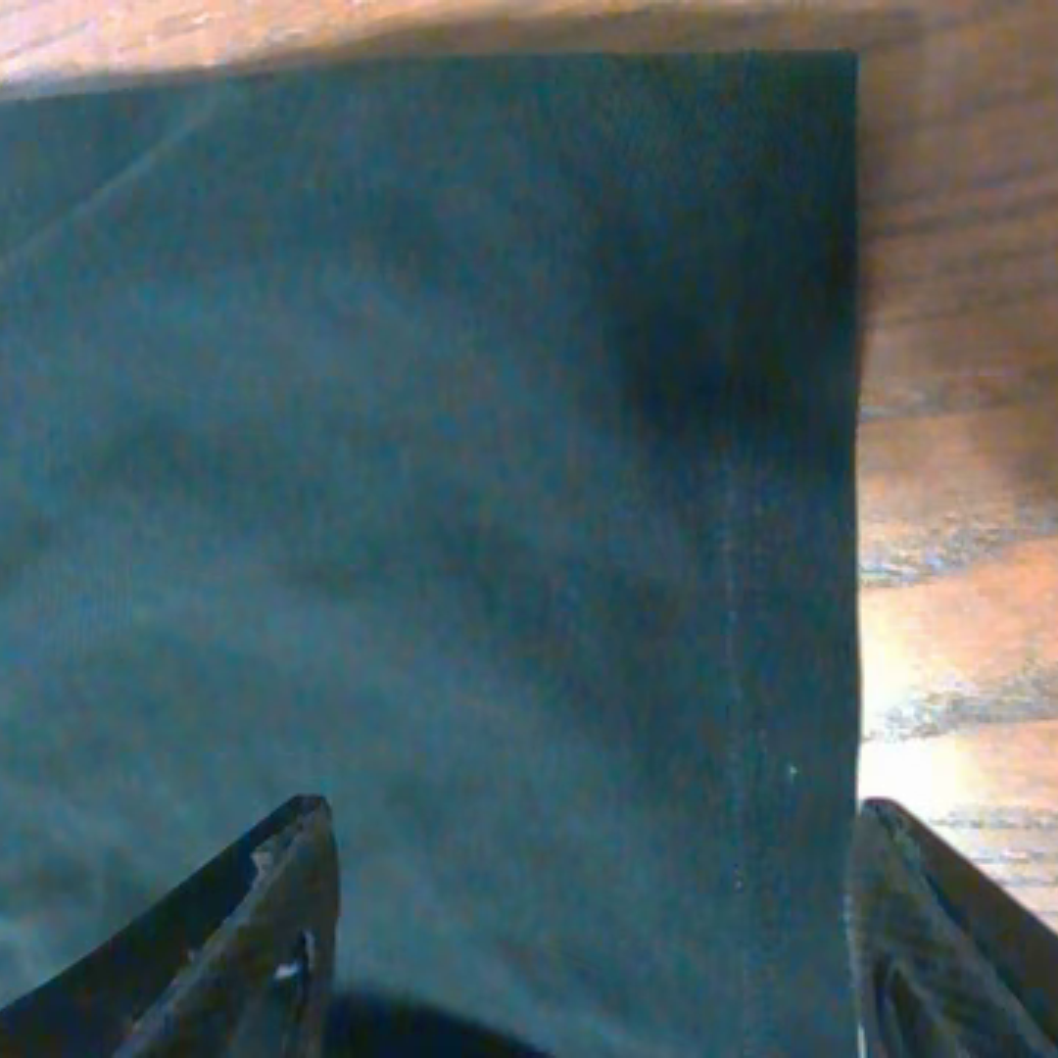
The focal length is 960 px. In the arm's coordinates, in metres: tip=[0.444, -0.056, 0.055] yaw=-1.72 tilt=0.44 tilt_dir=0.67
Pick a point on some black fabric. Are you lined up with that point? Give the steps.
Black fabric: pixel (260, 412)
Going straight down, the gripper lands at: (725, 685)
Error right in the image ≈ -0.090 m
Error up in the image ≈ 0.044 m
Image right, in the arm's axes = (cos(yaw), sin(yaw)) = (cos(-1.72), sin(-1.72)) = (-0.149, -0.989)
Image up, in the arm's axes = (-sin(yaw), cos(yaw)) = (0.989, -0.149)
Move = error right * image right + error up * image up = -0.090 * (-0.149, -0.989) + 0.044 * (0.989, -0.149) = (0.057, 0.082) m
Goal = tip + move = (0.444, -0.056) + (0.057, 0.082) = (0.501, 0.026) m
Length of the move = sqrt(0.057^2 + 0.082^2) = 0.100 m
Lined up (within 0.02 m)? 0.100 >= 0.02, so no
